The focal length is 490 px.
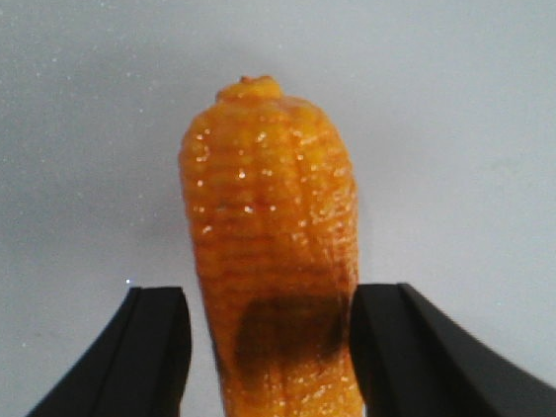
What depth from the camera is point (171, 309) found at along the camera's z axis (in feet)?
0.337

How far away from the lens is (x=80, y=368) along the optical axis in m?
0.085

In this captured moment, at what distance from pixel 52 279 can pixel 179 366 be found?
7.5 cm

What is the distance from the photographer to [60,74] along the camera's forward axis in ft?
0.472

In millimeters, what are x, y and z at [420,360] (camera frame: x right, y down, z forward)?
(26, 28, 91)

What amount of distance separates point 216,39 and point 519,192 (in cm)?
11.4

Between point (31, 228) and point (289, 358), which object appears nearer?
point (289, 358)

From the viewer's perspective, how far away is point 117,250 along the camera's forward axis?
157 mm

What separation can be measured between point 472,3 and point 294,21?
5.7cm

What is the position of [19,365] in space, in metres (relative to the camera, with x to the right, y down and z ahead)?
(-0.085, 0.051, 0.161)

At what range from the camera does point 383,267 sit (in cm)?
17.1

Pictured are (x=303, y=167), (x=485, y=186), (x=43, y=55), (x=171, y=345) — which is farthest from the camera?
(x=485, y=186)

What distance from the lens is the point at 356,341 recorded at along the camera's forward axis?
11.3cm

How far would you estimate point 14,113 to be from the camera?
5.69 inches

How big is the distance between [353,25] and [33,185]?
0.112 meters

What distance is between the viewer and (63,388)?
0.264 ft

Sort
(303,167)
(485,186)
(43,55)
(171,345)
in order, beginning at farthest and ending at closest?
1. (485,186)
2. (43,55)
3. (303,167)
4. (171,345)

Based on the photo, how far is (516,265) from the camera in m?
0.177

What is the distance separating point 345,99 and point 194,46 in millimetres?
50

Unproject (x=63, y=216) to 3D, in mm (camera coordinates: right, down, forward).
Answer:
(-68, 3, 153)

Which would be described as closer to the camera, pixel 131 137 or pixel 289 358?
pixel 289 358

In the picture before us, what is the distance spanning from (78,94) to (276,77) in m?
0.061

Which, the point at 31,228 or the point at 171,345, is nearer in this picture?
the point at 171,345
